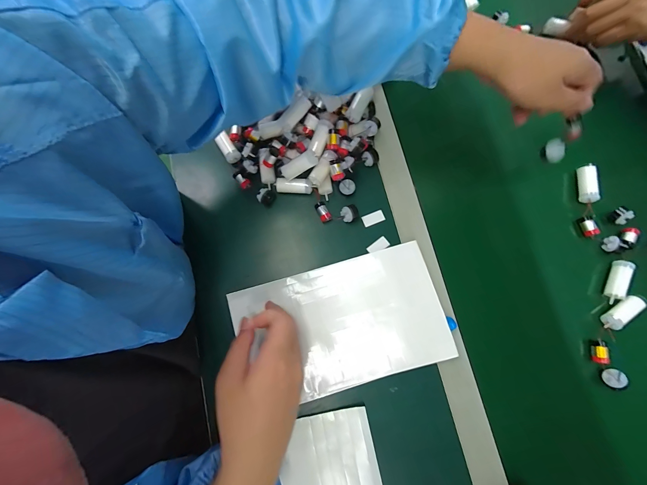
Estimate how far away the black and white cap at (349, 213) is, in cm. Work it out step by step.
Edges: (338, 217), (358, 217)
Actual size ≈ 2.8 cm
Size in pixels = 358 - 338 = 20 px
Focal length ≈ 280 px
Depth = focal length * actual size / size in pixels = 280 * 2.8 / 20 = 39.2 cm
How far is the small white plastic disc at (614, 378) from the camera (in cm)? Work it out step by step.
Edges: (600, 378), (628, 378)
Actual size ≈ 3.4 cm
Size in pixels = 628 - 600 = 28 px
Depth = focal length * actual size / size in pixels = 280 * 3.4 / 28 = 34.0 cm
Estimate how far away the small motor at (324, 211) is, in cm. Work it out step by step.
Edges: (318, 202), (328, 222)
Actual size ≈ 3.1 cm
Size in pixels = sqrt((328 - 318)^2 + (222 - 202)^2) = 22 px
Depth = focal length * actual size / size in pixels = 280 * 3.1 / 22 = 39.5 cm
